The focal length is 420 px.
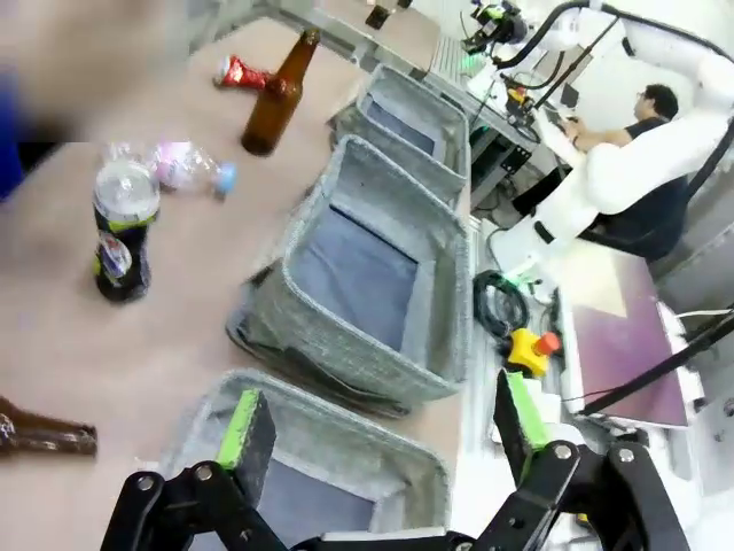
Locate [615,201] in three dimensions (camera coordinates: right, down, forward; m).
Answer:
(0.483, -0.157, 0.702)

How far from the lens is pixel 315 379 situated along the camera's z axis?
1.304 ft

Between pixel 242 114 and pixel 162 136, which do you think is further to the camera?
pixel 242 114

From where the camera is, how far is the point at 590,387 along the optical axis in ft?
2.619

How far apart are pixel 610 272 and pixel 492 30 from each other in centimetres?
74.8

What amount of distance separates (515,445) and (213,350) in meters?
0.333

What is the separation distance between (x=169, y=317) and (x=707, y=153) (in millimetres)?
891

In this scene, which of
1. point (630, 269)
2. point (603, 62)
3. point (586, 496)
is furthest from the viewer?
point (603, 62)

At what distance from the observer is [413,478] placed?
0.376 meters

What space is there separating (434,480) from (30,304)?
1.358 feet

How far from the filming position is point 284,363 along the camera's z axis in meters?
0.387

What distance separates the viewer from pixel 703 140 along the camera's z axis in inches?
21.85

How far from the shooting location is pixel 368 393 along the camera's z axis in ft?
1.296

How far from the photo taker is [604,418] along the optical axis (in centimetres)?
74.0

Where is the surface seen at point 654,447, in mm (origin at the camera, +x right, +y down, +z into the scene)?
(636, 366, 717)

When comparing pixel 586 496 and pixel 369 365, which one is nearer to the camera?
pixel 586 496

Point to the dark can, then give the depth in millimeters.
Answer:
(120, 235), 289 millimeters

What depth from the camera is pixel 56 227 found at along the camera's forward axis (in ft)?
1.148
